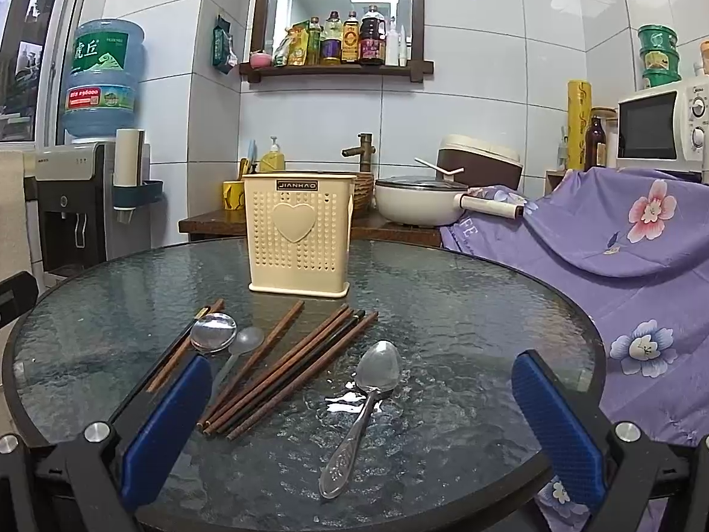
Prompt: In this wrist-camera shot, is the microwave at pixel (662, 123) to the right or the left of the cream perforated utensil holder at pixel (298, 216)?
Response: right

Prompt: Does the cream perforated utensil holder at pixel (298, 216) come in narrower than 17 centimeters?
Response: yep

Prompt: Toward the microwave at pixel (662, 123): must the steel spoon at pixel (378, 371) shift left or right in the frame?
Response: right

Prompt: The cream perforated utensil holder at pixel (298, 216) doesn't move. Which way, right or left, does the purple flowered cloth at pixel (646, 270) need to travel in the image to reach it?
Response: left

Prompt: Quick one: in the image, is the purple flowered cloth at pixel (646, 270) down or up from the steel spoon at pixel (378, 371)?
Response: up

